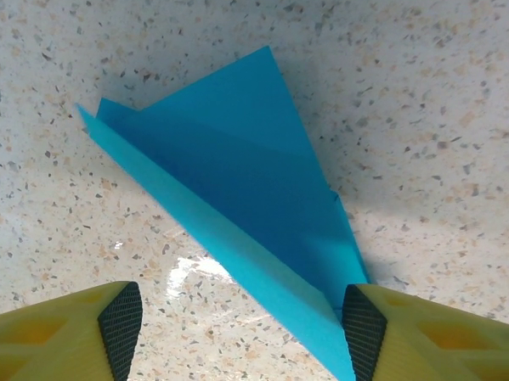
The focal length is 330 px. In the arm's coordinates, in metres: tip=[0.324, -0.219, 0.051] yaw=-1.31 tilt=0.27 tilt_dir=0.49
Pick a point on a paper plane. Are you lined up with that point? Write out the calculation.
Paper plane: pixel (246, 220)
Going straight down, the gripper lands at: (247, 246)
Error right in the picture ≈ -0.001 m
Error up in the picture ≈ 0.011 m
Picture right, in the arm's axes = (cos(yaw), sin(yaw)) = (cos(-1.31), sin(-1.31)) = (0.258, -0.966)
Picture up, in the arm's axes = (-sin(yaw), cos(yaw)) = (0.966, 0.258)
Move = error right × picture right + error up × picture up = -0.001 × (0.258, -0.966) + 0.011 × (0.966, 0.258) = (0.010, 0.004) m
Target = tip + move = (0.324, -0.219) + (0.010, 0.004) = (0.334, -0.215) m
Distance to move = √(0.010² + 0.004²) = 0.011 m
Lined up (within 0.02 m)? 0.011 < 0.02, so yes
